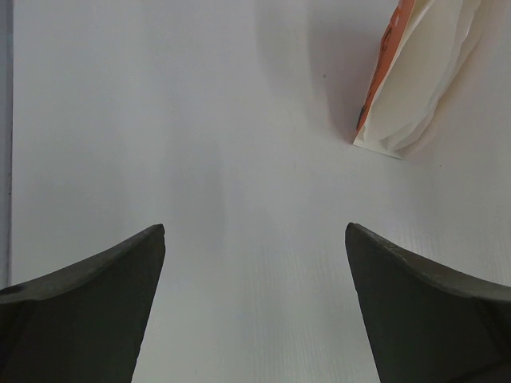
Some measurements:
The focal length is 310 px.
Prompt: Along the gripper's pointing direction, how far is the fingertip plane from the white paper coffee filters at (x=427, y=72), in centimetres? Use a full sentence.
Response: Along the gripper's pointing direction, the white paper coffee filters at (x=427, y=72) lies ahead of the fingertips by 14.8cm.

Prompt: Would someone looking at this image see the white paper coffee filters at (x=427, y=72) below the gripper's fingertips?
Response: No.

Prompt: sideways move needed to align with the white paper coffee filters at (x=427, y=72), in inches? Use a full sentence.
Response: With respect to the gripper tips, the lateral displacement of the white paper coffee filters at (x=427, y=72) is 5.4in to the right.

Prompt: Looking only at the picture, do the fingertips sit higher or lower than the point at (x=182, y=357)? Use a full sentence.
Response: The fingertips are higher in the picture.

